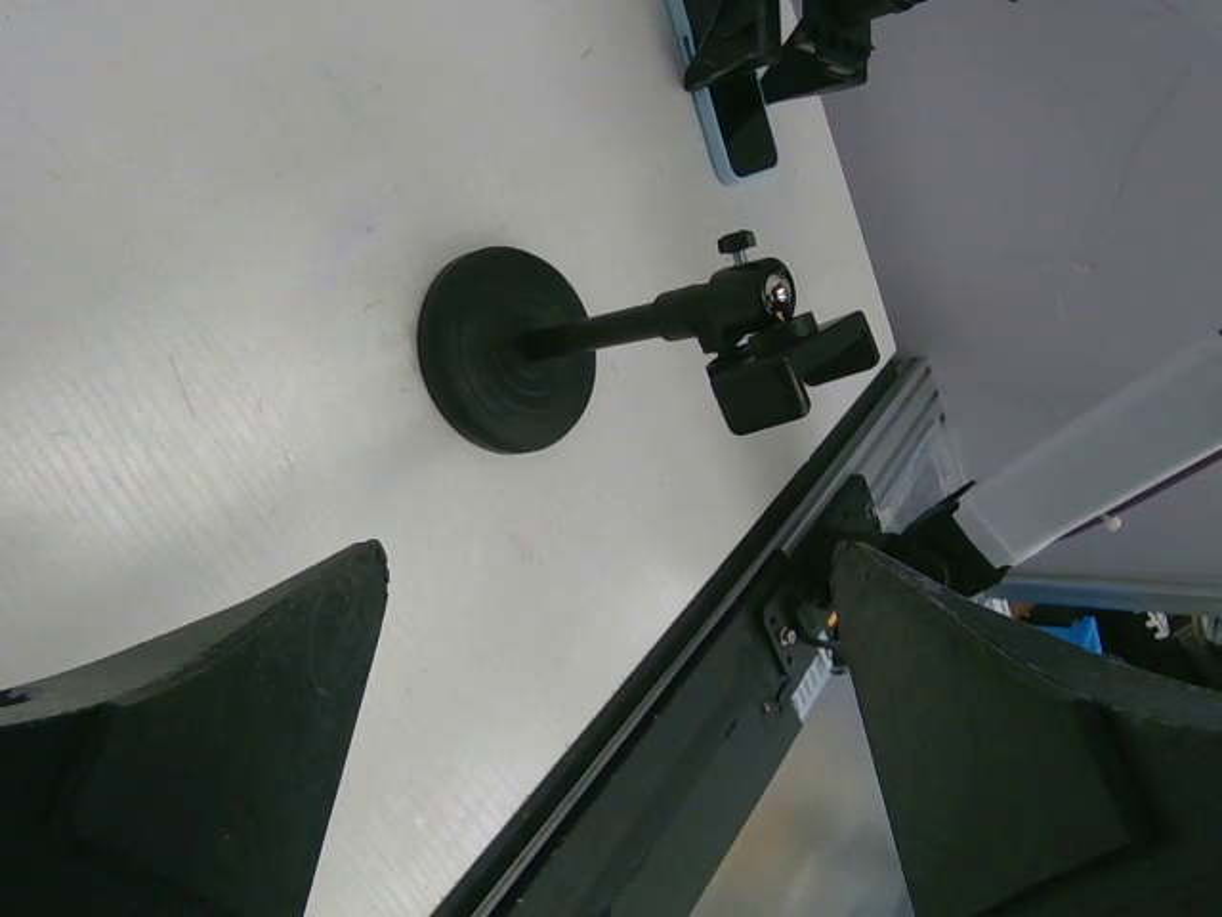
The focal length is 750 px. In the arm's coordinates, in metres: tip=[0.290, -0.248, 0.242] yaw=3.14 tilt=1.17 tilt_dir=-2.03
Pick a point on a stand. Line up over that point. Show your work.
Stand: pixel (506, 350)
Spot straight below the gripper: (212, 546)
Offset right in the image ≈ 0.133 m
Offset up in the image ≈ 0.101 m
Image right, in the arm's axes = (cos(yaw), sin(yaw)) = (cos(3.14), sin(3.14)) = (-1.000, 0.002)
Image up, in the arm's axes = (-sin(yaw), cos(yaw)) = (-0.002, -1.000)
Move = offset right × image right + offset up × image up = 0.133 × (-1.000, 0.002) + 0.101 × (-0.002, -1.000) = (-0.133, -0.101) m
Target = tip + move = (0.290, -0.248) + (-0.133, -0.101) = (0.157, -0.349) m
Distance to move = √((-0.133)² + (-0.101)²) = 0.167 m
Lined up before the move (within 0.02 m)? 0.167 ≥ 0.02, so no
